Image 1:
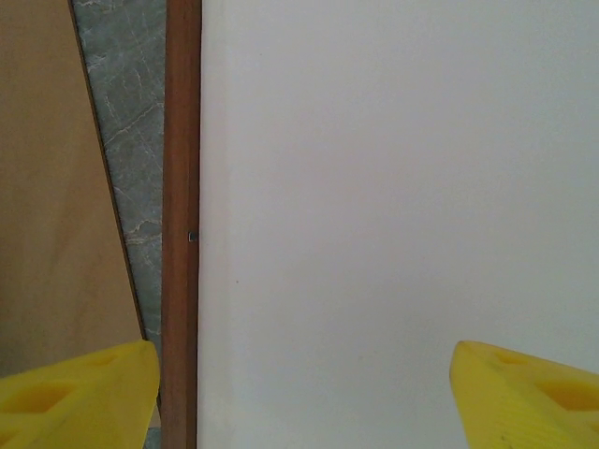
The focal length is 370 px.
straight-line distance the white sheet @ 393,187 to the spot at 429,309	5.3cm
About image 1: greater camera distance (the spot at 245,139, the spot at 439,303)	the spot at 245,139
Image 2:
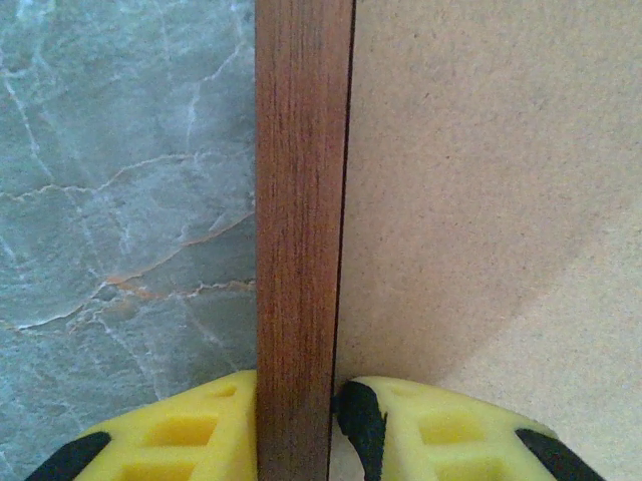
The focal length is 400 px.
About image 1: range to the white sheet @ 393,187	15.6cm
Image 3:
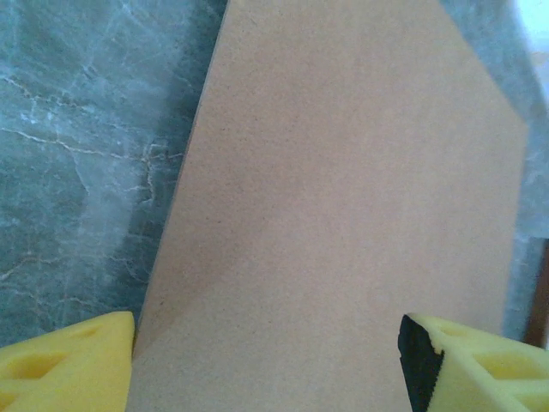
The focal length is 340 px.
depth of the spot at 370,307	18.1cm
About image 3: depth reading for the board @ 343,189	16.4cm
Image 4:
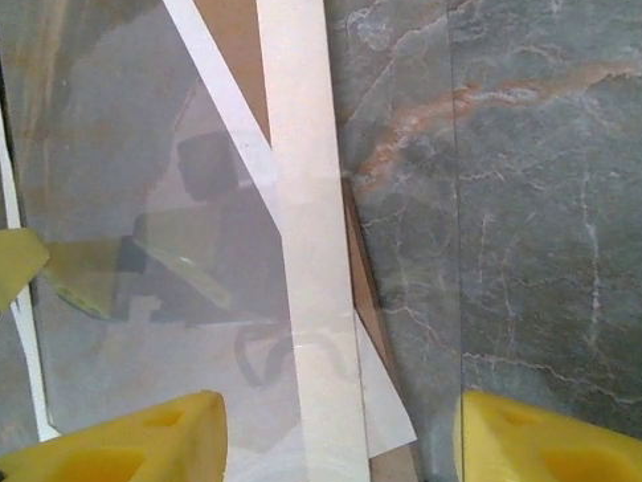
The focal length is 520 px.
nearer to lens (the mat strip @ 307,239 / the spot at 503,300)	the spot at 503,300
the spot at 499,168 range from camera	9.6cm
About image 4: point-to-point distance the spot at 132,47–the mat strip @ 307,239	11.0cm
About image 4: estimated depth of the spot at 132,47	18.9cm
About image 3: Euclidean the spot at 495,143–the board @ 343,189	18.8cm
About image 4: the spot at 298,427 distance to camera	15.2cm
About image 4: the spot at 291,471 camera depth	15.7cm
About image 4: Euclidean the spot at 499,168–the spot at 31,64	26.9cm
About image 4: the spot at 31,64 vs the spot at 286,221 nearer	the spot at 286,221
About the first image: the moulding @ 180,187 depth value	17.6cm
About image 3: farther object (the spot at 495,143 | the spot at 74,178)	the spot at 495,143
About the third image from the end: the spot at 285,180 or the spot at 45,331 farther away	the spot at 45,331
